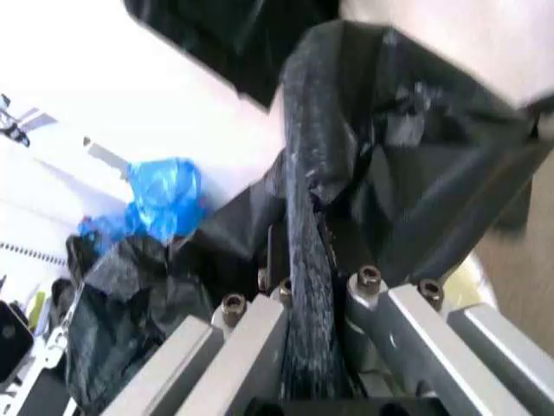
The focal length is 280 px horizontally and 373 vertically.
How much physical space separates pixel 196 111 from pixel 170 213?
23.6 centimetres

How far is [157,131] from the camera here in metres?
0.670

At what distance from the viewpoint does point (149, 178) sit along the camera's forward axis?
29.11 inches

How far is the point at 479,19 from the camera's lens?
429 millimetres

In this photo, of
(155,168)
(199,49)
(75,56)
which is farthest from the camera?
(155,168)

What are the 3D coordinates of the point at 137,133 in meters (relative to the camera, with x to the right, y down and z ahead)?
(-0.326, -0.140, 0.671)

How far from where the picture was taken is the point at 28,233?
1.007 m

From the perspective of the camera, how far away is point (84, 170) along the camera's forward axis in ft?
3.767

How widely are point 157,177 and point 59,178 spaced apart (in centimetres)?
63.5

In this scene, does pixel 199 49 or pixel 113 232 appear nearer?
pixel 199 49

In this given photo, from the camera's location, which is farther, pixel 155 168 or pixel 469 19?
pixel 155 168

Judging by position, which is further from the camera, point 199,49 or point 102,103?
point 102,103

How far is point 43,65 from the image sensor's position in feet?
1.732

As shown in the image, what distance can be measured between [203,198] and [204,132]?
0.202 meters

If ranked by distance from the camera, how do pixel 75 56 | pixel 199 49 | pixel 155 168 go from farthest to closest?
pixel 155 168 > pixel 75 56 > pixel 199 49

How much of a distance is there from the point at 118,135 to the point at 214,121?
0.777 ft

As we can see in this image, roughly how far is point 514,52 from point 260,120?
46.9cm

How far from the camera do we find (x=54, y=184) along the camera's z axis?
1.074 meters

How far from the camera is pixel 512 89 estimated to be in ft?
1.681

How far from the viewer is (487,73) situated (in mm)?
493

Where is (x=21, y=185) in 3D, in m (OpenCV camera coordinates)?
(-0.907, -0.074, 1.004)

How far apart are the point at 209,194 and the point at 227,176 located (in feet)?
0.344

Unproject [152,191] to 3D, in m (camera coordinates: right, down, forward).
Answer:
(-0.316, -0.041, 0.735)
